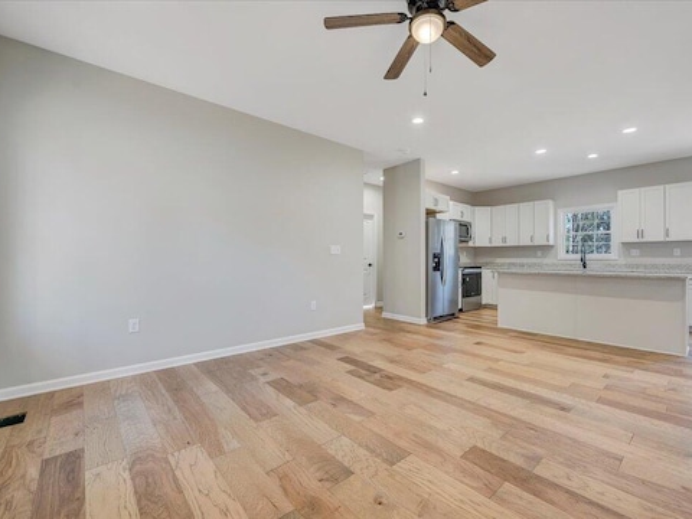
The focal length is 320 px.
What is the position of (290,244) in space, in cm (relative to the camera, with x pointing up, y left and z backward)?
(19, 65, -414)

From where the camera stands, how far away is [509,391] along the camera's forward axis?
2.46m

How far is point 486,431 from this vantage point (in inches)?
75.1

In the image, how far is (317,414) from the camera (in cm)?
222

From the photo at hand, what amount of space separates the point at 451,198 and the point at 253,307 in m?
5.16

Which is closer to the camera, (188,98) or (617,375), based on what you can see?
(617,375)

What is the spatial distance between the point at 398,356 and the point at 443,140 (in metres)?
2.97

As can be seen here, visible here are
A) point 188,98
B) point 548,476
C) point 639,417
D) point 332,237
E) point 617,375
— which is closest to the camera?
point 548,476

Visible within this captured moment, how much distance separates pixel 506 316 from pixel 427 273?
1356 millimetres

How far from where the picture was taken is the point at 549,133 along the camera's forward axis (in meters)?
3.99

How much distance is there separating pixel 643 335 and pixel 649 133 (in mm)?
2565

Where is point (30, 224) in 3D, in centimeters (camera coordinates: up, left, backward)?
(28, 243, -277)

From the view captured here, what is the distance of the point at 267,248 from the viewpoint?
3950mm

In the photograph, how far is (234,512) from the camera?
142cm

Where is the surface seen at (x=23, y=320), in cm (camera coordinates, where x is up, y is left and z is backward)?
(-47, 245, -274)

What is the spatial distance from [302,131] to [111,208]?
225 cm

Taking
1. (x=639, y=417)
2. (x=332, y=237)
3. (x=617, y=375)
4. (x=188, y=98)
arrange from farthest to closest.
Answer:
(x=332, y=237)
(x=188, y=98)
(x=617, y=375)
(x=639, y=417)

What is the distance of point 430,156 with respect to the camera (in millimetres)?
5119

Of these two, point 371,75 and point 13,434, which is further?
point 371,75

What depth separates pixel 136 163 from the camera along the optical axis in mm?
3169

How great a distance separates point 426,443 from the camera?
1827 millimetres

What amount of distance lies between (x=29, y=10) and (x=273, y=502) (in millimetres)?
3435

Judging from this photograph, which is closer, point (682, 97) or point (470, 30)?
point (470, 30)
